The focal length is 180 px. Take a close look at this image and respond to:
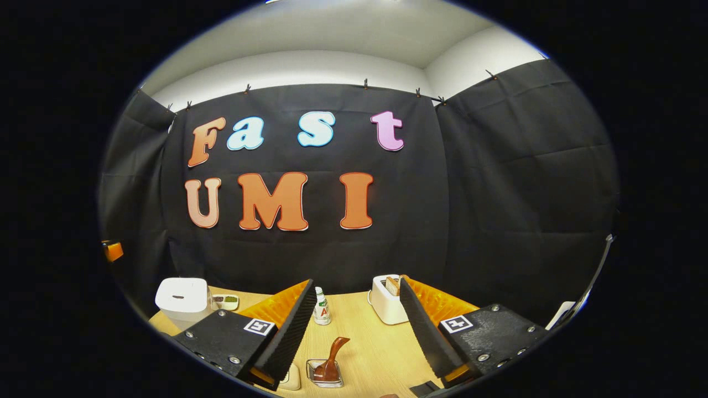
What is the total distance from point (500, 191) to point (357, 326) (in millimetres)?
877

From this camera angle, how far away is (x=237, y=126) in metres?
0.752

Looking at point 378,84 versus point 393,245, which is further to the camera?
point 378,84

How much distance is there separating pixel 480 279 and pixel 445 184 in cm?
64.8

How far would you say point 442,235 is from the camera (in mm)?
948

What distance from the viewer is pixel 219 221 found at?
2.415 ft

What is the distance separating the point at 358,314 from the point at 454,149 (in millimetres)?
1078

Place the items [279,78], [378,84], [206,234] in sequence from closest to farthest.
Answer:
[206,234] < [279,78] < [378,84]

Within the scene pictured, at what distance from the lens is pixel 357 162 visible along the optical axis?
87.2 cm

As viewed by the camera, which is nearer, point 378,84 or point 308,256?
point 308,256

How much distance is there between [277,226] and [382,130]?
0.785 metres

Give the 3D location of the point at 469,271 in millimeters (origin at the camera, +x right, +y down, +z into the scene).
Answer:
(591, 400, 714)

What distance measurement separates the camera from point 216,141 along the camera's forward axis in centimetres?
72.4

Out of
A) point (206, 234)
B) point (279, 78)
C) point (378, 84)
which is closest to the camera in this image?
point (206, 234)

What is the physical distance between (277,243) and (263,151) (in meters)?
0.529

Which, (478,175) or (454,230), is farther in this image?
(454,230)

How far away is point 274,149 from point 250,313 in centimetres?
88.5

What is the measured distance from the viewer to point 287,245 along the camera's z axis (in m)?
0.805

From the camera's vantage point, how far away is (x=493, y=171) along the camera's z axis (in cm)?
64.7

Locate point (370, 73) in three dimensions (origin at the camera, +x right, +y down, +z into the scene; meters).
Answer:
(0.125, -1.186, 1.069)

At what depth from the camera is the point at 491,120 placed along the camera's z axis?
0.607 metres

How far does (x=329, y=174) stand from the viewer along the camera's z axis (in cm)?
84.5

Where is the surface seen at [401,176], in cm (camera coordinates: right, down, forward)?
(24.9, -15.8, 91.3)
